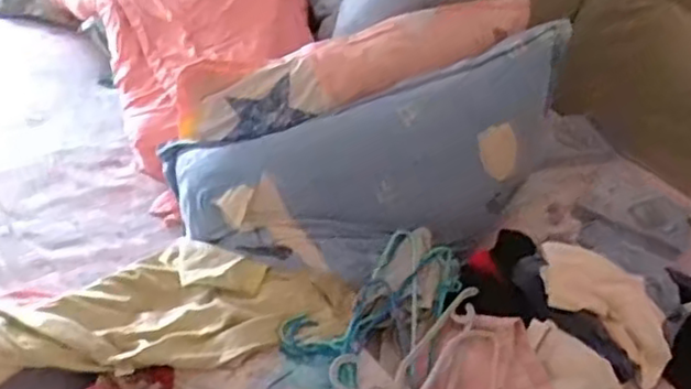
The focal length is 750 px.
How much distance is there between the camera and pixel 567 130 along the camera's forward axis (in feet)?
5.809

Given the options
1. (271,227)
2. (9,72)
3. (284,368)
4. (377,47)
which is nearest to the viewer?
(284,368)

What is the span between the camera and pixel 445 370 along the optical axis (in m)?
1.112

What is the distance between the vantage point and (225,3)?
60.09 inches

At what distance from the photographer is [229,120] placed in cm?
123.2

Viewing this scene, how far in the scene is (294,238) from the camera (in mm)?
1185

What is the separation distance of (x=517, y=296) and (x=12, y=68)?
127.8cm

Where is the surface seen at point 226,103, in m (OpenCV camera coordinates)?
(-0.196, -0.150, 1.220)

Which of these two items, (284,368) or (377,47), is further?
(377,47)

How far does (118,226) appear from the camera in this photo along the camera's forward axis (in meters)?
1.353

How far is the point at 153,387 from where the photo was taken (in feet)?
3.499

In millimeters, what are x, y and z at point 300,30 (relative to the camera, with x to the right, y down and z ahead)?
(-95, -351, 1590)

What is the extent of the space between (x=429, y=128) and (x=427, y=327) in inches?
13.27

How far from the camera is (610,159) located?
1708mm

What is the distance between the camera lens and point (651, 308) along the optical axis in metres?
1.279

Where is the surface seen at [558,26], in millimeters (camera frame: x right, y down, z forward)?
(379, -299, 1350)

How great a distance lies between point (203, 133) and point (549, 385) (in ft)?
2.200

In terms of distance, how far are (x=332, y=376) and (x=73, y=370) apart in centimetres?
36.3

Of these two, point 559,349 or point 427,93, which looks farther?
point 427,93

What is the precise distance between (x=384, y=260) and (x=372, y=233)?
5.4 cm

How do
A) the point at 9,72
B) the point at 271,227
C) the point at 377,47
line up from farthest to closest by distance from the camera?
1. the point at 9,72
2. the point at 377,47
3. the point at 271,227

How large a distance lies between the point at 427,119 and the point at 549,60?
26.2 centimetres

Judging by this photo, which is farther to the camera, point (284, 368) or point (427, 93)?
point (427, 93)
